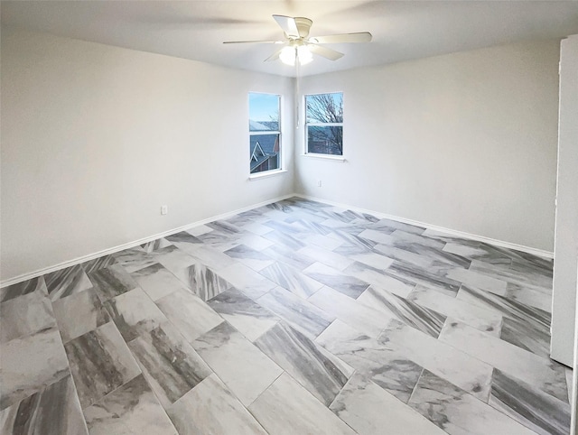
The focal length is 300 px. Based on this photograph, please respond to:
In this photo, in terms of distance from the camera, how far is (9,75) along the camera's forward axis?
268 centimetres

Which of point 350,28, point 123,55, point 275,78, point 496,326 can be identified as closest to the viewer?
point 496,326

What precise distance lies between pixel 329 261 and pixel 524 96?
2791mm

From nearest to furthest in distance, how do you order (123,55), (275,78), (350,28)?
(350,28)
(123,55)
(275,78)

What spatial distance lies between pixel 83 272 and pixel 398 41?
13.6 ft

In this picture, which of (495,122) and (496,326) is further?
(495,122)

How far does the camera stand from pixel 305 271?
3127 mm

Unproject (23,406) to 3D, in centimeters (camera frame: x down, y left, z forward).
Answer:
(104, 146, 163)

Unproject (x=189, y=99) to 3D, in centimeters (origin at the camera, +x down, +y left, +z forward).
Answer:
(-161, 136, 405)

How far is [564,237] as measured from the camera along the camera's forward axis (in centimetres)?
178

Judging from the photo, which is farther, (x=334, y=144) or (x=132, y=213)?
(x=334, y=144)

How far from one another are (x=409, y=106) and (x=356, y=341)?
343 cm

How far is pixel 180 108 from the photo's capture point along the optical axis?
3.98 meters

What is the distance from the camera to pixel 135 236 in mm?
3809

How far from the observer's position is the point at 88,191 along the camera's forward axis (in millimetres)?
3328

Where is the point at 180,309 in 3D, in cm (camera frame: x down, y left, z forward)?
(76, 91, 247)

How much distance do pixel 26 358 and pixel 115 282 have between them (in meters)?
0.97

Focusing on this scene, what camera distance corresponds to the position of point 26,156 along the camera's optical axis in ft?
9.36

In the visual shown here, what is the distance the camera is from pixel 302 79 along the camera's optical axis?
5.43 m

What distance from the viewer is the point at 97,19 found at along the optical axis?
8.24 ft

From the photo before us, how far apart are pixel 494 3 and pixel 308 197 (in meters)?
3.97

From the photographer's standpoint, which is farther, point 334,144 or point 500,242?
point 334,144

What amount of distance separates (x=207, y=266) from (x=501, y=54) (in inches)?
158
